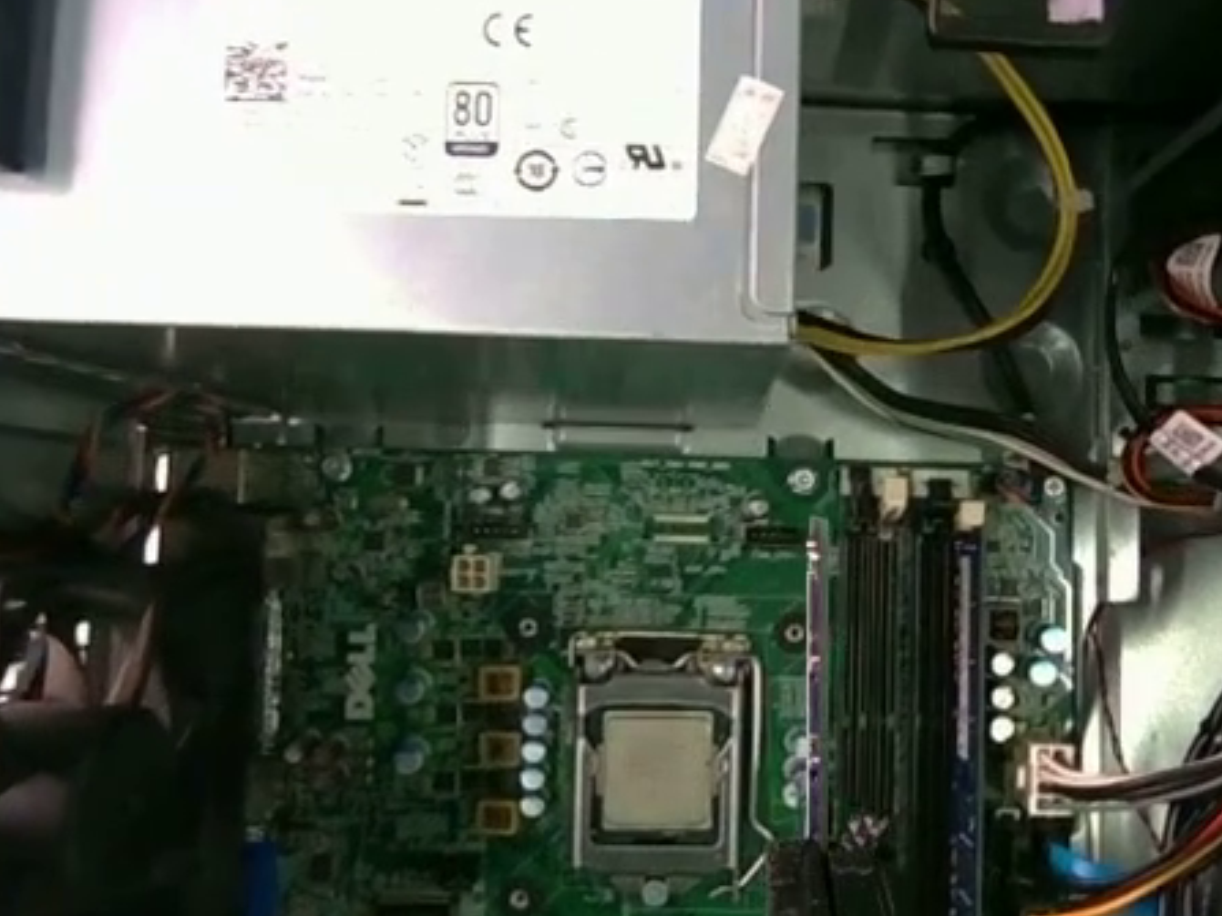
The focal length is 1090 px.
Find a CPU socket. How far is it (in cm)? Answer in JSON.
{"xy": [657, 695], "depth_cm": 30.2}
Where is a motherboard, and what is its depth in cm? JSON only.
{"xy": [564, 682], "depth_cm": 30.5}
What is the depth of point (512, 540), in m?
0.307
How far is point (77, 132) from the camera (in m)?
0.168
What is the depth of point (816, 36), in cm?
27.9
